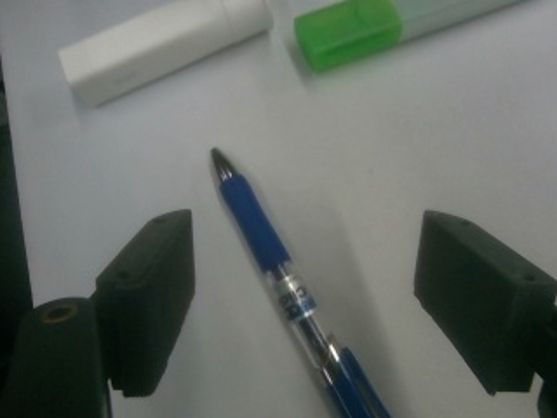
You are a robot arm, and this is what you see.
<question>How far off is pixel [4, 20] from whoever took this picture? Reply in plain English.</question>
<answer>183 mm from the camera.</answer>
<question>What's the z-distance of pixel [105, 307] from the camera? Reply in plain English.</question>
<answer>Roughly 66 mm.</answer>
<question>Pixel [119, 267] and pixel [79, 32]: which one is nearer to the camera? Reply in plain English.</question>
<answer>Pretty sure it's pixel [119, 267].</answer>
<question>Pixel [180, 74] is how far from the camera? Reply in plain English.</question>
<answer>Looks like 170 mm.</answer>
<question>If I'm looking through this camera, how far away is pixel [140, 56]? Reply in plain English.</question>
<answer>Close to 155 mm.</answer>
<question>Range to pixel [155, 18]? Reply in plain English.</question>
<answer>The camera is 155 mm from pixel [155, 18].</answer>
